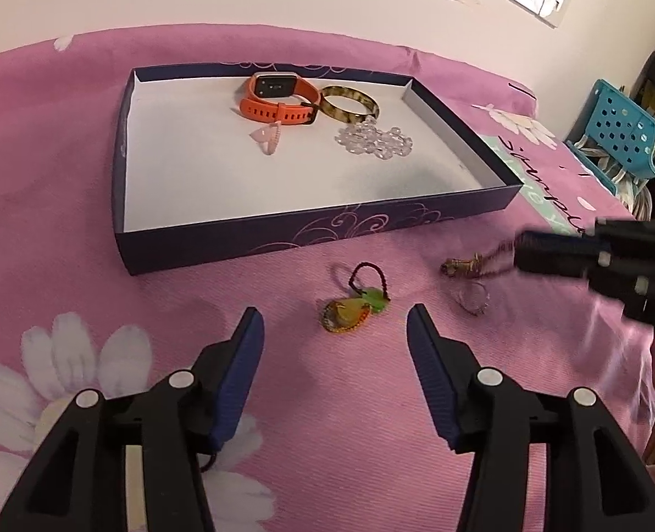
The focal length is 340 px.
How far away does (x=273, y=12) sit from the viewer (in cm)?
29.6

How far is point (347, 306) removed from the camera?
166 millimetres

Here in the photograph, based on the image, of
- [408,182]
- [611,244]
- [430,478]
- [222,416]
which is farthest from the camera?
[408,182]

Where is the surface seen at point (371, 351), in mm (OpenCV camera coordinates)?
(21, 43, 164)

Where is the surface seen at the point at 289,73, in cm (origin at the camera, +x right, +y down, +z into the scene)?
(-3.6, -17.4, 26.9)

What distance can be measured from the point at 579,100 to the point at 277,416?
98.6 cm

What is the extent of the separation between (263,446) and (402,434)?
63mm

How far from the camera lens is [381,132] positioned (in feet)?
0.94

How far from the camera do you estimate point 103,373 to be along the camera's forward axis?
119 millimetres

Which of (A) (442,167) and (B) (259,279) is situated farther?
(A) (442,167)

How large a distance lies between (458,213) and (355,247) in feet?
0.30

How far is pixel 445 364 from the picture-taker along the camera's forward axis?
3.38 inches

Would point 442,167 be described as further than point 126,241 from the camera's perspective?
Yes

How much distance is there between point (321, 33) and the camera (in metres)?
0.33

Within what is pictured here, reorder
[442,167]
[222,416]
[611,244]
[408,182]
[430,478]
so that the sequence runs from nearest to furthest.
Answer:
[222,416] → [430,478] → [611,244] → [408,182] → [442,167]

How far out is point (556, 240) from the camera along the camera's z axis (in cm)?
15.3

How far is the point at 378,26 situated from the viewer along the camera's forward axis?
351 millimetres

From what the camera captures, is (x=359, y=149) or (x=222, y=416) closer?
(x=222, y=416)

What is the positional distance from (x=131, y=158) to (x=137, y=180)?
24 mm

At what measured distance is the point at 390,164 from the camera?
0.26 m

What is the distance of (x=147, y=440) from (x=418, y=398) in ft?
0.42

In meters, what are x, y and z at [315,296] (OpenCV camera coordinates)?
(-0.006, 0.016, 0.175)

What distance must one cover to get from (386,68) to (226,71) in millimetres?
230
